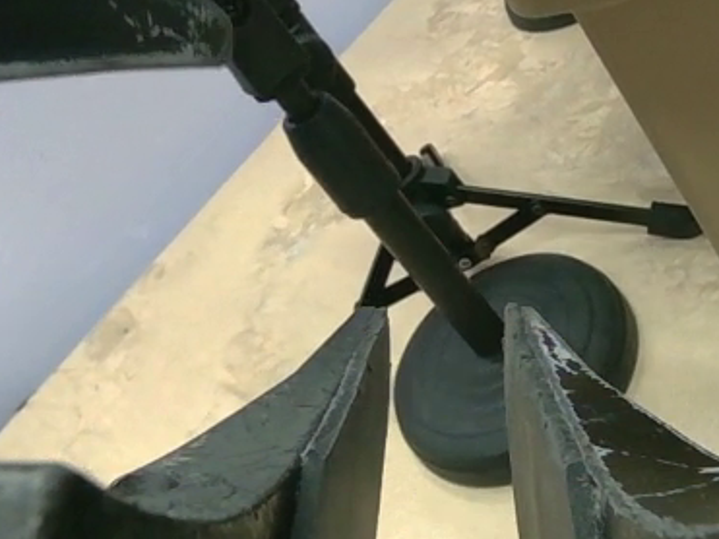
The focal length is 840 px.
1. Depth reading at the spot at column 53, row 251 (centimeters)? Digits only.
67.7
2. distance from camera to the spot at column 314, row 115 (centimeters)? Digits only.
29.8
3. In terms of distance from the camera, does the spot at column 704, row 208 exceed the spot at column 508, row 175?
No.
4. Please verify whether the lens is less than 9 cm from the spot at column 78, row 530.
Yes.
